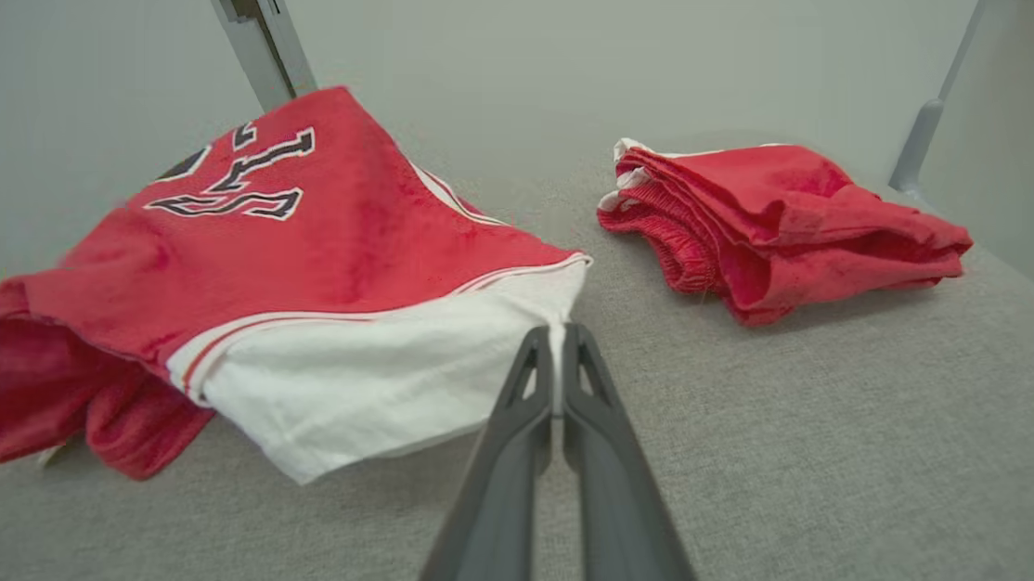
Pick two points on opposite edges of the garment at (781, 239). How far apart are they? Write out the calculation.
True size ~ 16.3 cm
Edges: (615, 157), (880, 288)
Size in pixels = sqrt((880 - 615)**2 + (288 - 157)**2) = 296 px
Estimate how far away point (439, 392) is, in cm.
13.5
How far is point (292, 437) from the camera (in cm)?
13.3
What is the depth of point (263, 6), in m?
0.523
